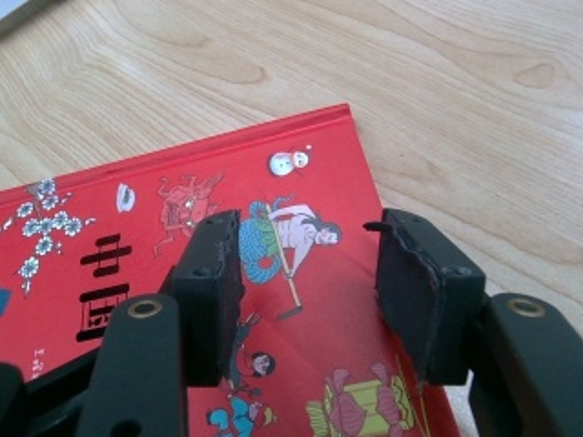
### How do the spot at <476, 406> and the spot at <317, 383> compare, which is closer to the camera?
Should be the spot at <476, 406>.

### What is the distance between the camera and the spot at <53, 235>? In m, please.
That's 0.133 meters.

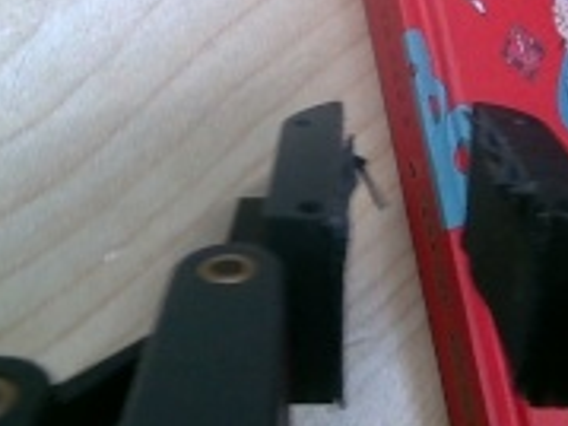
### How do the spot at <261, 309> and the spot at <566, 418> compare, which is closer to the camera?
Should be the spot at <261, 309>.

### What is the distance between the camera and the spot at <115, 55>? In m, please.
That's 0.111 meters.

